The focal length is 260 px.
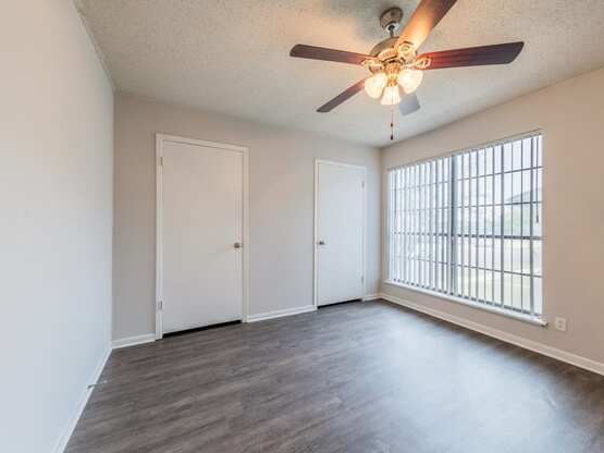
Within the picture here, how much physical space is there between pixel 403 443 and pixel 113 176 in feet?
9.94

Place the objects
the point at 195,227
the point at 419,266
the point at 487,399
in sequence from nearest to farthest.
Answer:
the point at 487,399 < the point at 195,227 < the point at 419,266

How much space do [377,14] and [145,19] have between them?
1.42m

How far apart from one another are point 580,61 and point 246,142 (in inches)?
118

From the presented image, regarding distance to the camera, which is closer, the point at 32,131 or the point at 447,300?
the point at 32,131

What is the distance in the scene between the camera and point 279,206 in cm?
332

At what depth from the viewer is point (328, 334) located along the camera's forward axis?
9.09 ft

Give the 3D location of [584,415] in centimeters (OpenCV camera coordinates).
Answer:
(172, 115, 160)

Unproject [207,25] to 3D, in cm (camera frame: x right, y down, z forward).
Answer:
(-61, -128, 167)

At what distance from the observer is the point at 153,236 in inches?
104

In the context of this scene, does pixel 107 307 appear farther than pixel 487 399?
Yes

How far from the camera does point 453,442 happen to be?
4.61 feet

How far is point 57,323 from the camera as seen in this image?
1310 mm

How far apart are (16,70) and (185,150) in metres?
1.84

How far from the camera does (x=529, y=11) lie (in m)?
1.53

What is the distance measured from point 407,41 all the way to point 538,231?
2262 millimetres

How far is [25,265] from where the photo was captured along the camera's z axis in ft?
3.39

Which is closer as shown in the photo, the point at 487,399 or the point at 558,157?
the point at 487,399

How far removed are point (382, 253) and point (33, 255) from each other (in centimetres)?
393

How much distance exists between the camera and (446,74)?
7.10 ft

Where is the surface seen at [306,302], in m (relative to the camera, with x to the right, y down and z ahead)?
(0.05, 1.01, 3.51)

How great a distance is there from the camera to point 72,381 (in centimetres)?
151

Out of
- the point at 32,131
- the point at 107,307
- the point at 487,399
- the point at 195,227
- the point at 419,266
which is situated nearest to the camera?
the point at 32,131
